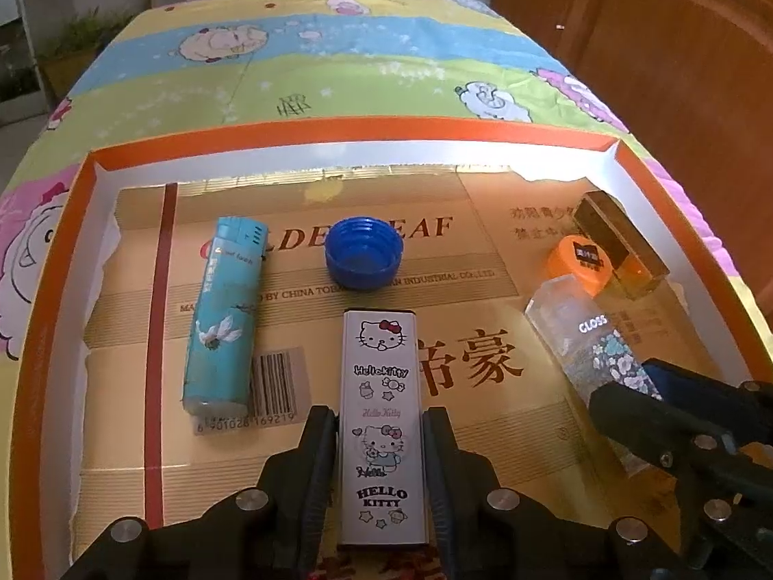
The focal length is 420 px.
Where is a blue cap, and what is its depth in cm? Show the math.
Pixel: (363, 253)
Edge pixels: (324, 254), (402, 254)
Apparent size = 402 - 324 = 78 px
Real size ≈ 3.0 cm
Distance = focal length × real size / apparent size = 420 × 3.0 / 78 = 16.2 cm
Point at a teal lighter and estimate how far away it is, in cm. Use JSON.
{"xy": [225, 313], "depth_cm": 13.9}
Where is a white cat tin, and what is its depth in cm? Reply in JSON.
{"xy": [383, 389], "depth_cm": 12.6}
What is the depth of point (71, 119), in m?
0.232
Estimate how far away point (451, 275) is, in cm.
17.6
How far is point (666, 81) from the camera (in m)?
0.388
